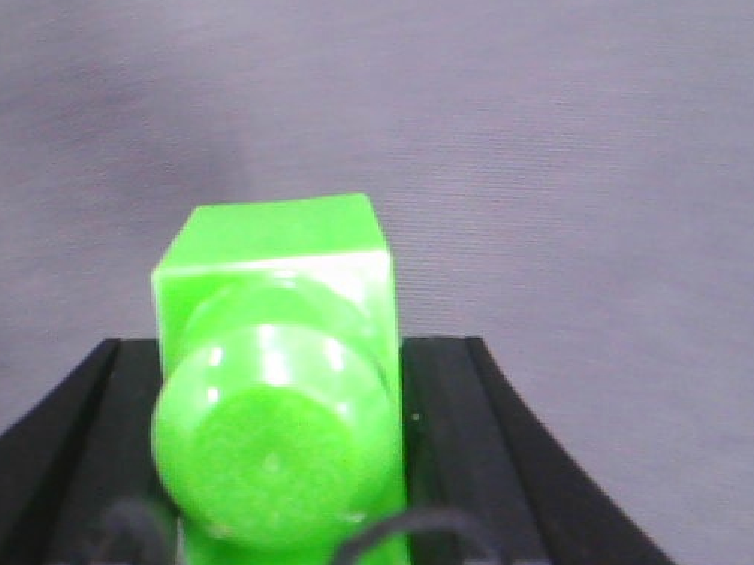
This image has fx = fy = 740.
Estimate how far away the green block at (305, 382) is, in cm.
9.1
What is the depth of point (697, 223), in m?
0.233
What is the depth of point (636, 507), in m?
0.231
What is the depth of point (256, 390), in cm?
8.4
